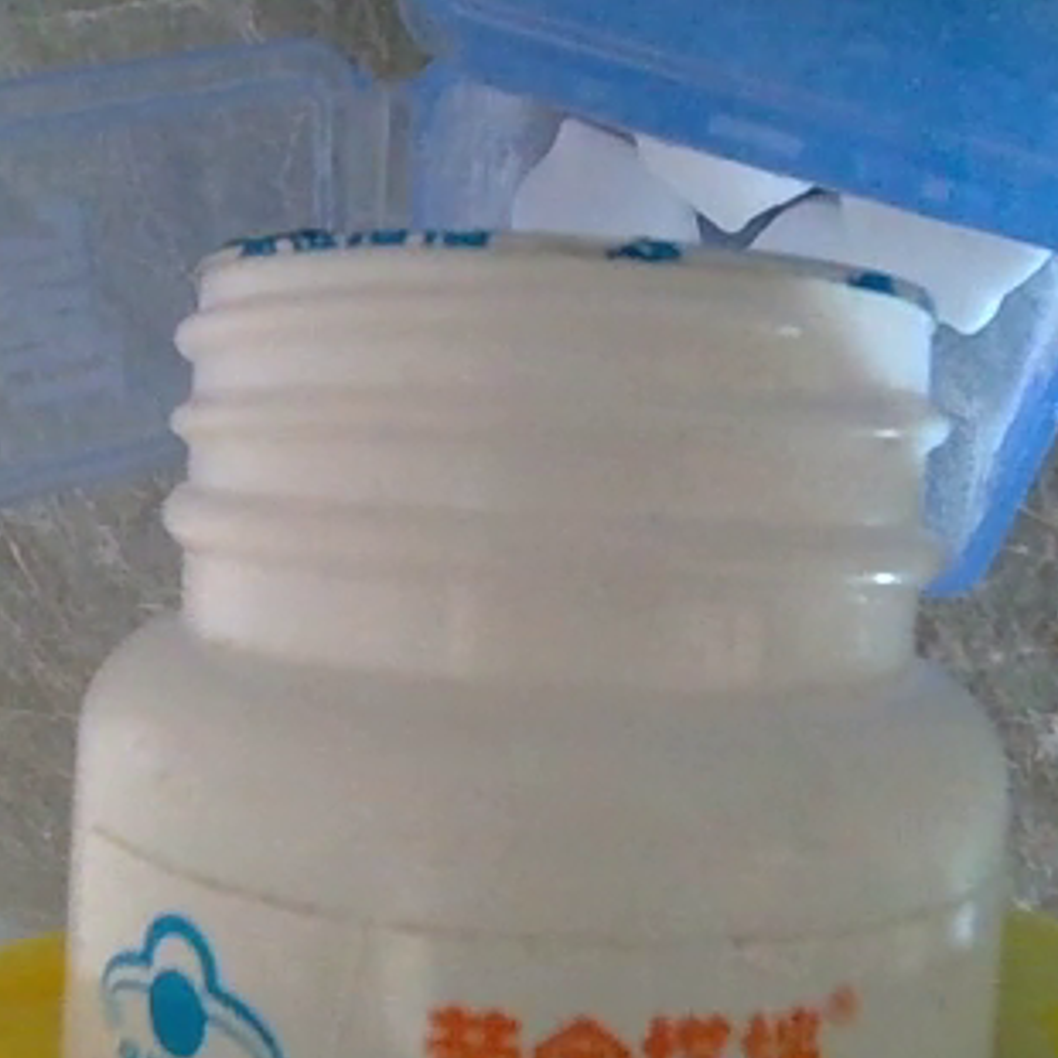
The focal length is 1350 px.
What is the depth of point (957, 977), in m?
0.061
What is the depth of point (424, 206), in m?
0.103
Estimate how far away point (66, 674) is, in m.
0.182
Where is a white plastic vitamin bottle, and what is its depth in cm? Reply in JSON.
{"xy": [534, 906], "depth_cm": 5.4}
